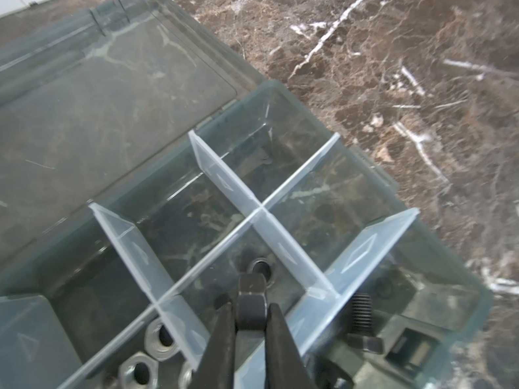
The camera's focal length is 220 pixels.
In a straight line, how far is the organiser box seen at column 288, row 94 from the fingertips? Reply in plain English. The distance from the fingertips to the organiser box seen at column 288, row 94 is 141 mm.
